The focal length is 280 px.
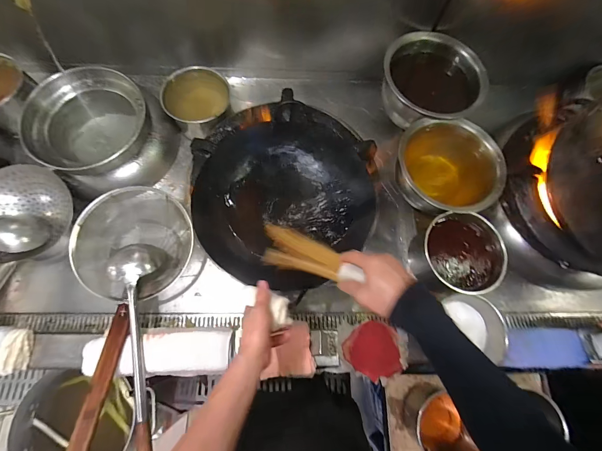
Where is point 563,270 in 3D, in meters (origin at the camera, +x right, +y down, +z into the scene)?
(0.694, 0.120, 0.752)

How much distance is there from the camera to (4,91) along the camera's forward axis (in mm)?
822

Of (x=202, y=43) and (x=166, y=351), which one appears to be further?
(x=202, y=43)

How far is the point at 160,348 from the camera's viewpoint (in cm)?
65.6

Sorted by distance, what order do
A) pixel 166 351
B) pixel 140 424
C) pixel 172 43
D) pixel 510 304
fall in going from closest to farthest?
pixel 140 424 < pixel 166 351 < pixel 510 304 < pixel 172 43

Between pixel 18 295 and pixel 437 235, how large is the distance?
1118 millimetres

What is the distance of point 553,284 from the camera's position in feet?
2.602

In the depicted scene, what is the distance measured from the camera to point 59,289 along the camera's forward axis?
2.502 feet

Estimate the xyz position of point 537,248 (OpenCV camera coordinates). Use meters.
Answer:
(0.624, 0.062, 0.752)

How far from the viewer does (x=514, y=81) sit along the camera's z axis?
119.7 cm

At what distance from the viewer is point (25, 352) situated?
64.8cm

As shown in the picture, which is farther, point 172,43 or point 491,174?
point 172,43

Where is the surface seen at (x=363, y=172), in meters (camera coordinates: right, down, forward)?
(0.167, -0.142, 0.764)

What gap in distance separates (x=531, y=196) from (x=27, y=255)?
4.359ft

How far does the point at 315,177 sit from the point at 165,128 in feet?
1.590

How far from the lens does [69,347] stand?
686 mm

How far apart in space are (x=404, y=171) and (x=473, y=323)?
1.353ft

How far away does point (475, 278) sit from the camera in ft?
2.215

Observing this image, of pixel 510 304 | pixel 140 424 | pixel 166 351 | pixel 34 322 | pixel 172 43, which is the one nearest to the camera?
pixel 140 424

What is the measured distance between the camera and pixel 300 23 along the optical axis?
3.410 ft

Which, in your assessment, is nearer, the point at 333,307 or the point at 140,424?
the point at 140,424

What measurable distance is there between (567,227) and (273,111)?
2.588 ft

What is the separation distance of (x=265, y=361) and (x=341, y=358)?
26.0 centimetres
